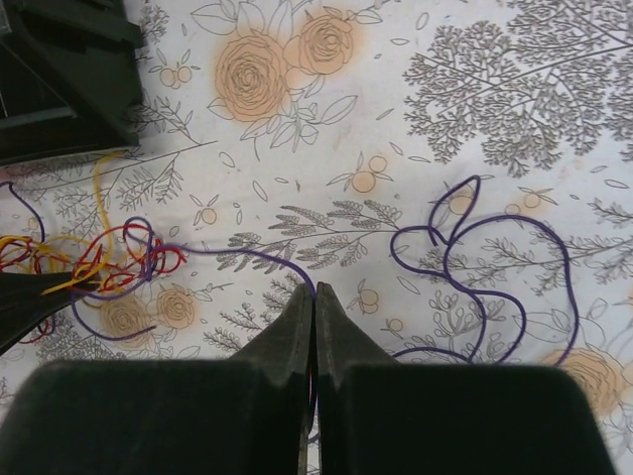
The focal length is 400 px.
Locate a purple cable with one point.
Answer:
[282,262]

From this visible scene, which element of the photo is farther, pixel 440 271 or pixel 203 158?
pixel 203 158

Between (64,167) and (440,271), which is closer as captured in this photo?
(440,271)

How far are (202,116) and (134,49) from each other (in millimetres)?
53

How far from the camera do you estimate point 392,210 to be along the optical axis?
0.20 m

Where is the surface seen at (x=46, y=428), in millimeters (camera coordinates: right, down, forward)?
(-21, 15, 30)

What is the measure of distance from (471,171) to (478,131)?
0.059ft

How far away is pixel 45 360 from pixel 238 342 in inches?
6.30

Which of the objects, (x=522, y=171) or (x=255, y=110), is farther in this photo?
(x=255, y=110)

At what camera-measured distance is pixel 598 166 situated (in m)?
0.17

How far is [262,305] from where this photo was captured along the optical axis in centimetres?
22.6

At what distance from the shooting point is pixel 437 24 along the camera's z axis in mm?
173

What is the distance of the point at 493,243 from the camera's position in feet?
0.61

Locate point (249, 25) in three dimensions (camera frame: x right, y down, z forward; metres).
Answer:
(-0.033, -0.104, 0.195)

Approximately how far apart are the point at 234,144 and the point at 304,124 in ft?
0.13

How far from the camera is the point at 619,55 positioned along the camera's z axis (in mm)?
157

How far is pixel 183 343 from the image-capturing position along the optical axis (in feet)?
0.81

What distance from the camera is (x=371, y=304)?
0.21 m
